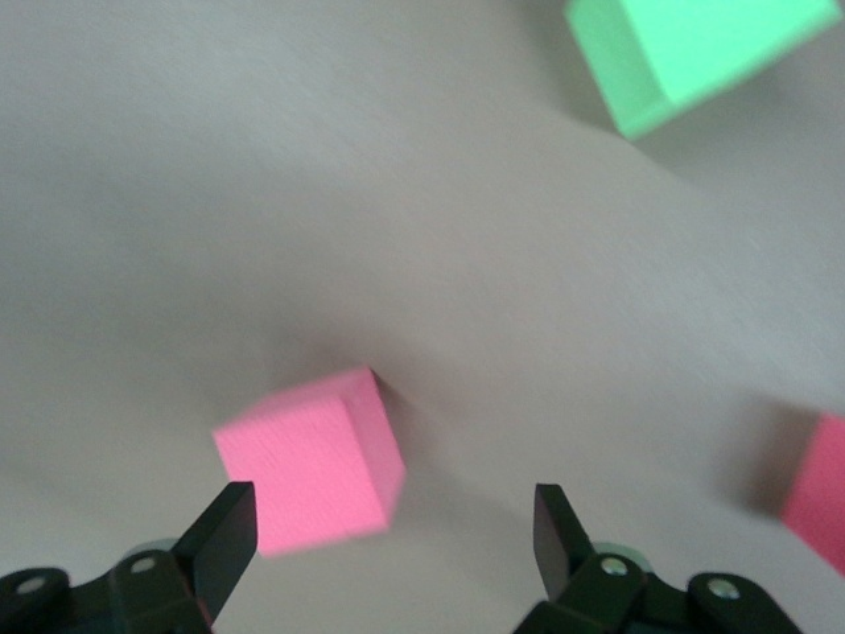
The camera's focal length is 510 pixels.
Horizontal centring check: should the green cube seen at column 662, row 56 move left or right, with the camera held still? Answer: left
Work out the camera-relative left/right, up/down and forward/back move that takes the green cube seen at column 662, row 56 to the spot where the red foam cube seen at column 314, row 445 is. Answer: 13.0 centimeters to the left, 14.6 centimeters down, 3.4 centimeters forward
